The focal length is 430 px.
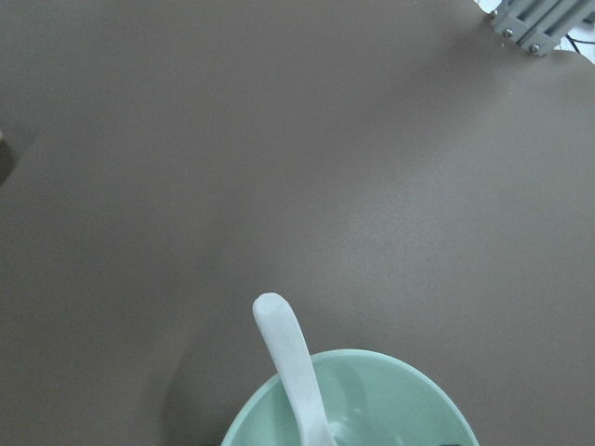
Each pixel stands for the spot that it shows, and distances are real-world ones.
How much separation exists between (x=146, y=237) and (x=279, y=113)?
13.4 cm

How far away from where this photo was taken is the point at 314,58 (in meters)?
0.354

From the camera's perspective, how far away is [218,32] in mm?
334

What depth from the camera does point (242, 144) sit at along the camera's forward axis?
301 mm

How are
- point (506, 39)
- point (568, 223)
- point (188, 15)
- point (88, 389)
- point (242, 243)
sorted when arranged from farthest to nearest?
point (506, 39) → point (568, 223) → point (188, 15) → point (242, 243) → point (88, 389)

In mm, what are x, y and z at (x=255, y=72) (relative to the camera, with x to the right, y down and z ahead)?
(-33, -116, 330)

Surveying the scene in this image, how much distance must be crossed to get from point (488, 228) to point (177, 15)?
29.1 cm

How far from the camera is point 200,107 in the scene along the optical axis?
11.93 inches

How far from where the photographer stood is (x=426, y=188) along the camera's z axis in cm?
33.5

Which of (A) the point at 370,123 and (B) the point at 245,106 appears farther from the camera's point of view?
(A) the point at 370,123

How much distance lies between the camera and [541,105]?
1.375 ft

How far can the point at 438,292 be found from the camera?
30.2cm

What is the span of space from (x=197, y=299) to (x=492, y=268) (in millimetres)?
217

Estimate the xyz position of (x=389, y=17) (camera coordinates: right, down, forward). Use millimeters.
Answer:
(85, -194, 402)

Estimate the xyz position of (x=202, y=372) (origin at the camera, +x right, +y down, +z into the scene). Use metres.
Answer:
(-0.053, 0.081, 0.237)

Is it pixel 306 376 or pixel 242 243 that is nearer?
pixel 306 376

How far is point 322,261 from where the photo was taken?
11.21 inches

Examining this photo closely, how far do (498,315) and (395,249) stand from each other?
8.9cm

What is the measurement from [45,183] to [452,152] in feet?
0.975

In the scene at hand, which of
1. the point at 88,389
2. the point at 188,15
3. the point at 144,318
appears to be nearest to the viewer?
the point at 88,389

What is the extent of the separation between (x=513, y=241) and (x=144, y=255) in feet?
0.899

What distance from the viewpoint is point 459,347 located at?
290 millimetres

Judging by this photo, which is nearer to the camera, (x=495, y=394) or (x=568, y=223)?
(x=495, y=394)
